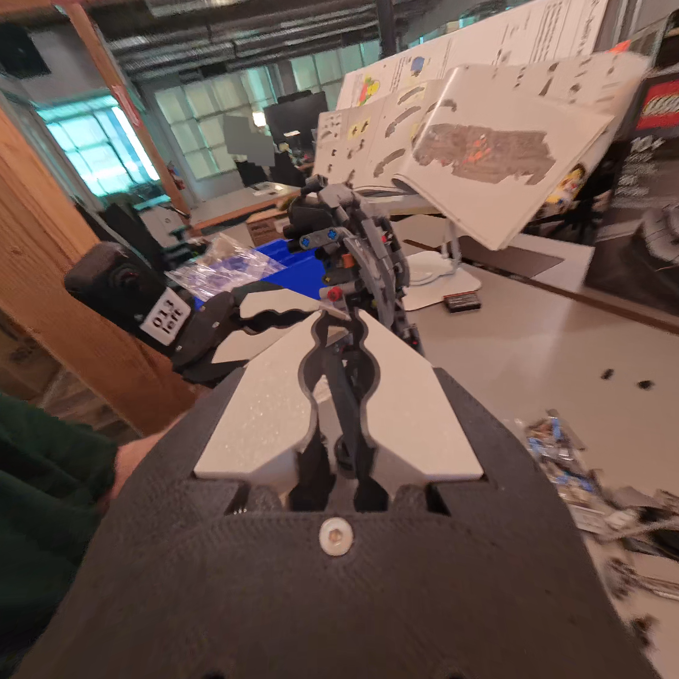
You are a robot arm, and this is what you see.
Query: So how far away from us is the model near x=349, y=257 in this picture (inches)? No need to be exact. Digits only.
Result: 6
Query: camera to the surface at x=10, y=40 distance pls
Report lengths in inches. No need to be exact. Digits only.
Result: 145
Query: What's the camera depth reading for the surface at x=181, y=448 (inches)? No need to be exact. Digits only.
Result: 3
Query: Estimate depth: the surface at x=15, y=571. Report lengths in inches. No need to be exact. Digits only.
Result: 8
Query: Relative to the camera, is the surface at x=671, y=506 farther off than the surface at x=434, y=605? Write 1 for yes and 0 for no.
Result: 1
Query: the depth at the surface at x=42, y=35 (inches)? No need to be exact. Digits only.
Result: 158
